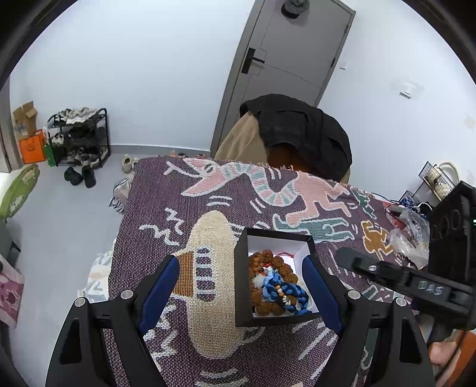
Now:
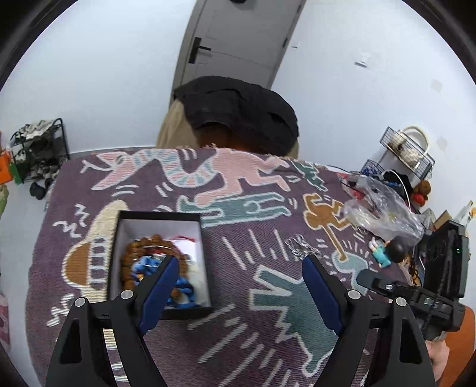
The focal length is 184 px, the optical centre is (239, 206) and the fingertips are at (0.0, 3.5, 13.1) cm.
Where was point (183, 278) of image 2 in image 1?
[301, 289]
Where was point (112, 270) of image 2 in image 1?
[235, 283]
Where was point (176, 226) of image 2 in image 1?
[287, 244]
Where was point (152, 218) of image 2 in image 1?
[271, 237]
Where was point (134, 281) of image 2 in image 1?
[261, 293]
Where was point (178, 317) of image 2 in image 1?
[287, 322]
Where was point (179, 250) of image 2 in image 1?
[288, 265]
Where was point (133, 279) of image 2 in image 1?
[257, 291]
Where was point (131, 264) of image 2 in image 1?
[253, 277]
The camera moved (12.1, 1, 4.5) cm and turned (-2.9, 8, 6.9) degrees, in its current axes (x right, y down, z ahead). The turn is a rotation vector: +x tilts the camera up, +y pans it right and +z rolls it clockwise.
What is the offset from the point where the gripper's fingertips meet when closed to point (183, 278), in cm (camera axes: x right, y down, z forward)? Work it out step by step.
In image 1: (301, 289)
Lens distortion: too large to triangulate
Depth by eye ≈ 18.0 cm
Right of the camera ≈ -6.0 cm
Down from the camera ≈ 7.7 cm
From the fingertips = (right, down, depth) - fingertips = (-6.0, 7.7, 18.0) - (0.0, 3.5, 13.1) = (-6.0, 4.2, 4.9) cm
Between the fingers? no
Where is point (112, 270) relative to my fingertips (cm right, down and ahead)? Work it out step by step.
In image 1: (235, 283)
Lens distortion: too large to triangulate
Depth by eye ≈ 14.7 cm
Right of the camera ≈ -13.1 cm
Down from the camera ≈ 6.5 cm
From the fingertips = (right, down, depth) - fingertips = (-13.1, 6.5, 14.7) - (0.0, 3.5, 13.1) = (-13.1, 3.0, 1.6) cm
Between the fingers? no
